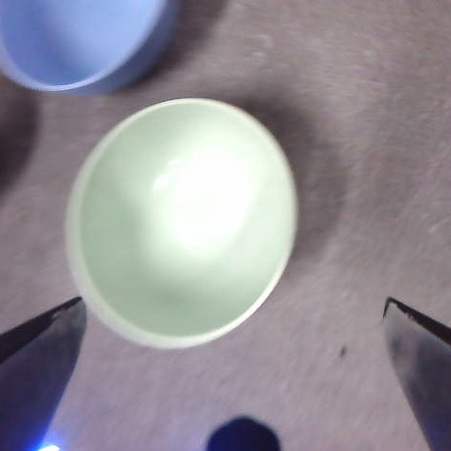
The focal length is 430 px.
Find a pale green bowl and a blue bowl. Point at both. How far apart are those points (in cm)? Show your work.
Pale green bowl: at (182, 213), depth: about 29.1 cm
Blue bowl: at (74, 46), depth: about 32.7 cm
Offset across the image: about 15.4 cm
Depth offset = 32.7 - 29.1 = 3.6 cm
Straight-line distance = sqrt(offset across the image^2 + depth offset^2) = sqrt(15.4^2 + 3.6^2) = 15.8 cm
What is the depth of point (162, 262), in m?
0.289
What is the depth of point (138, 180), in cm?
28.5
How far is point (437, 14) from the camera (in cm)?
25.9
